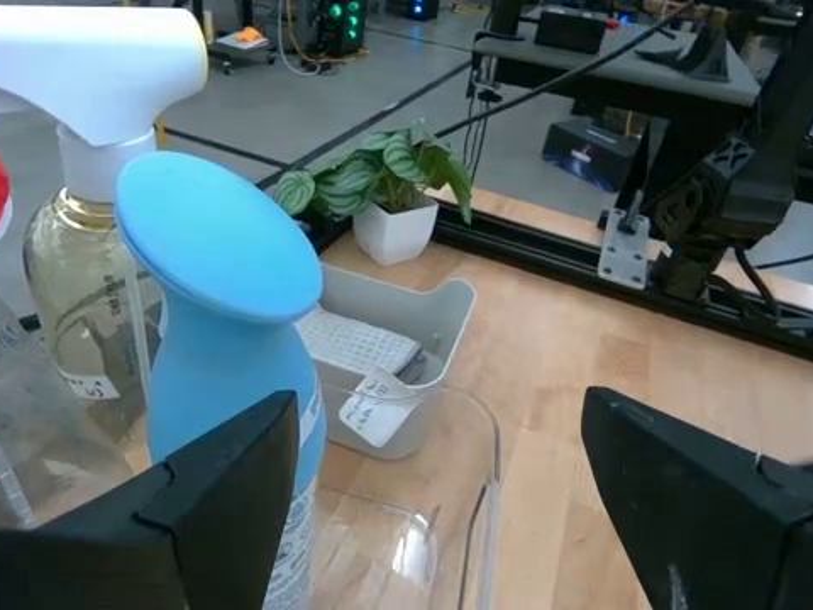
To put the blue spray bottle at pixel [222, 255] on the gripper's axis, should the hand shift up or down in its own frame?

It's up.

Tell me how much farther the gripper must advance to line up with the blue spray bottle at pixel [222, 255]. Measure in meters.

Around 0.036 m to go.

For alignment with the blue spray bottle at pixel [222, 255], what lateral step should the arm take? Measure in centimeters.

5.1 cm to the left, more or less.

